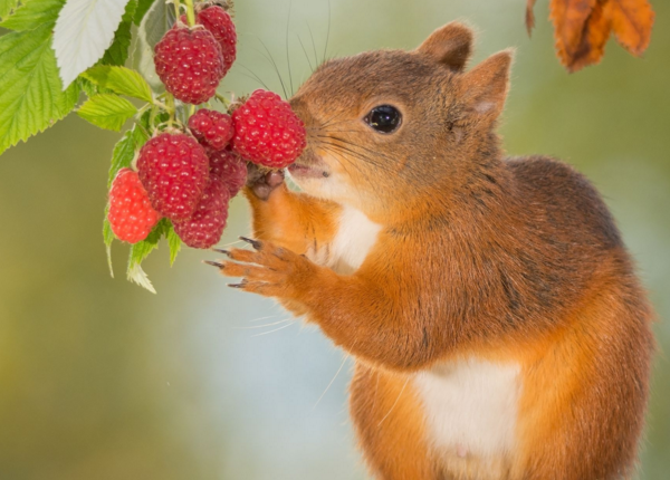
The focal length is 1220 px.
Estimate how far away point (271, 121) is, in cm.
28.7
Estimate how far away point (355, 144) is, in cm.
34.1
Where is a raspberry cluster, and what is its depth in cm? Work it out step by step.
Location: (207, 141)
Endpoints: (142, 239), (233, 25)
Apparent size = √((233 - 142)² + (239 - 25)²) = 233 px
Actual size ≈ 5.3 cm
Depth = focal length × actual size / apparent size = 1220 × 5.3 / 233 = 27.8 cm
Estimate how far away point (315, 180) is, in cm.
33.7
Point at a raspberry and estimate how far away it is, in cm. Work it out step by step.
Location: (173, 173)
Endpoints: (168, 133), (180, 219)
Apparent size = √((180 - 168)² + (219 - 133)²) = 87 px
Actual size ≈ 1.9 cm
Depth = focal length × actual size / apparent size = 1220 × 1.9 / 87 = 26.6 cm
